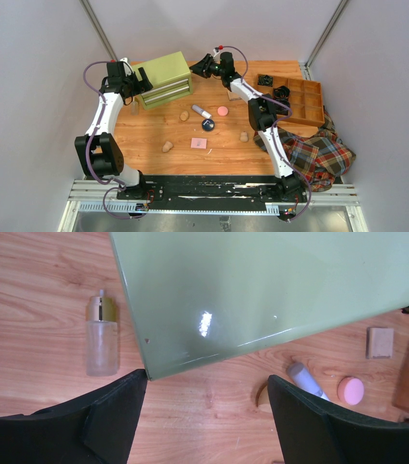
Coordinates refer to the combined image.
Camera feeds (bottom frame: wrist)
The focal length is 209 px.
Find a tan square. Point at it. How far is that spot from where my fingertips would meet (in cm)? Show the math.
Where the fingertips would meet: at (207, 376), depth ≈ 14.9 cm
Tan square: at (380, 343), depth ≈ 44.1 cm
Ahead = object depth - fingertip depth = 44.1 - 14.9 = 29.2 cm
Right of the fingertips ≈ 37.0 cm
Down from the fingertips ≈ -3.4 cm
Distance = √(ahead² + right² + down²) = √(29.2² + 37.0² + (-3.4)²) = 47.3 cm
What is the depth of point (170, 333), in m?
0.149
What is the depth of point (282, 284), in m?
0.168
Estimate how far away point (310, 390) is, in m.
0.366
